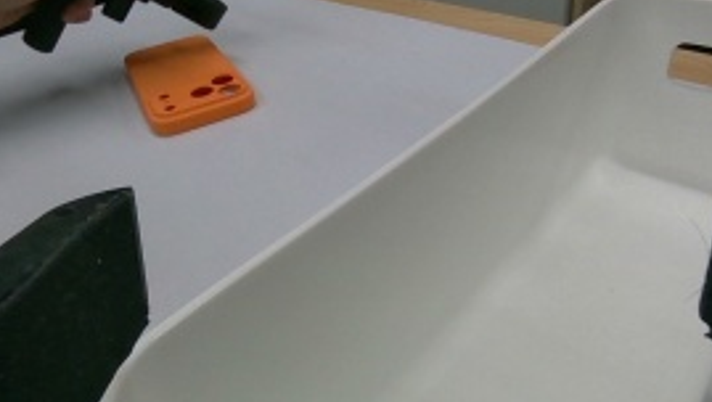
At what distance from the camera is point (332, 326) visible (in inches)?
6.77

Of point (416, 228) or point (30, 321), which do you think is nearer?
point (30, 321)

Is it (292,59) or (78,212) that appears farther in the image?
(292,59)

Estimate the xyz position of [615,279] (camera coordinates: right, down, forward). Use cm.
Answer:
(11.1, 3.3, 24.4)

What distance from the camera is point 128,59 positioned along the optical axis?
0.474 metres

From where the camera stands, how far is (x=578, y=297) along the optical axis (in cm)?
23.8

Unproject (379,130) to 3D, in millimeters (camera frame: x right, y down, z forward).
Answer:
(16, -45, 365)

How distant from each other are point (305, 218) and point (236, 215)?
0.126ft

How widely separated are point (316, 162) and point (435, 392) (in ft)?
0.556

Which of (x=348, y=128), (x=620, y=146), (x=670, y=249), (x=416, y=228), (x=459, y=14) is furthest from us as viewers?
(x=459, y=14)

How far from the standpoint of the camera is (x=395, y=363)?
0.685 ft

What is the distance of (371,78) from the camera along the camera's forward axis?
0.427 meters

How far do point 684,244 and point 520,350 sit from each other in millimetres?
98

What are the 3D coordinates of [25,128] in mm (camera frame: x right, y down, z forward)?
(-242, -54, 423)

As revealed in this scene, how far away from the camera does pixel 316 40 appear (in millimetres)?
500

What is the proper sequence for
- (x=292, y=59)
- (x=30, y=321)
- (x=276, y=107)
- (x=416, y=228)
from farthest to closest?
(x=292, y=59) → (x=276, y=107) → (x=416, y=228) → (x=30, y=321)

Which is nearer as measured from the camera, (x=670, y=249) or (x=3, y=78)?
(x=670, y=249)

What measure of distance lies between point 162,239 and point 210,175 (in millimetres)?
58

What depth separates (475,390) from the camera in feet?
0.690

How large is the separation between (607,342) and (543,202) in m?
0.072

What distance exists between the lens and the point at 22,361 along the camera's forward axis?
0.213 ft

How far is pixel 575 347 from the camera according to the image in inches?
8.65
